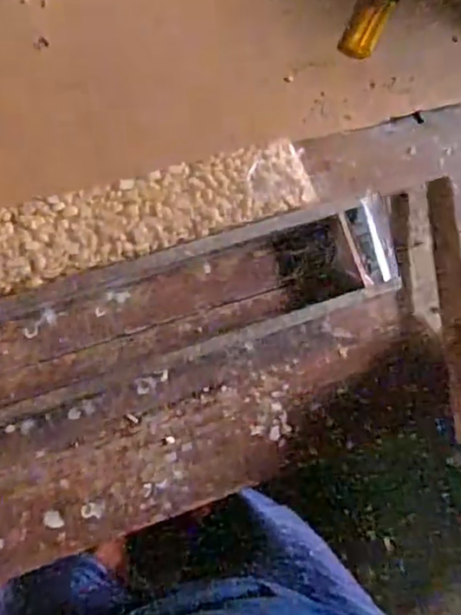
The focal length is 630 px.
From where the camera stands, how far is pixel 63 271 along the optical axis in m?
0.475

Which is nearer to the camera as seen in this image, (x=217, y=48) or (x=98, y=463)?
(x=98, y=463)

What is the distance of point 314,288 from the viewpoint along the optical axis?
530mm

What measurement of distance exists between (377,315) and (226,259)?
5.44 inches

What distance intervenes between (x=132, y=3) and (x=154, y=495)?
0.434 meters

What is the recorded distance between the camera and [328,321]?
0.552 meters

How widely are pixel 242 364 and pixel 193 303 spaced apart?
0.212ft

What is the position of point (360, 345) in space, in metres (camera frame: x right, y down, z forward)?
(0.109, 0.030, 0.550)

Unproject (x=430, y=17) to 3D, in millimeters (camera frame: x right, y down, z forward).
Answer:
(198, -289, 607)

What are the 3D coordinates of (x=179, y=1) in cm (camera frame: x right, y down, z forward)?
(-4.9, -29.2, 56.9)

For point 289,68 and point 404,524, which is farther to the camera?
point 289,68

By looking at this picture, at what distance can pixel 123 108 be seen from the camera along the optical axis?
0.569m

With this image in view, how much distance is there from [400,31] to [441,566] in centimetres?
46.9

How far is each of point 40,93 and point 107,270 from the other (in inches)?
7.52

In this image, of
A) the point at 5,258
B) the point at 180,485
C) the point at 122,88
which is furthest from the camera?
the point at 122,88

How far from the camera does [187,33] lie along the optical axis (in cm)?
57.1

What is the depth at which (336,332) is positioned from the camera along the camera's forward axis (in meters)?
0.550

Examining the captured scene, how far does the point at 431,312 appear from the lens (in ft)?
1.847

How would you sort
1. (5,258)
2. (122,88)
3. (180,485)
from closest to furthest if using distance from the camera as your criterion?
(5,258) < (180,485) < (122,88)

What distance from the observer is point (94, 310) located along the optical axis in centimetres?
50.9

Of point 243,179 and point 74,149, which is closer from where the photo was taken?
point 243,179

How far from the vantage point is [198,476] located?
1.700ft

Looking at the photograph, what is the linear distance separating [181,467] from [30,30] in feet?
1.320
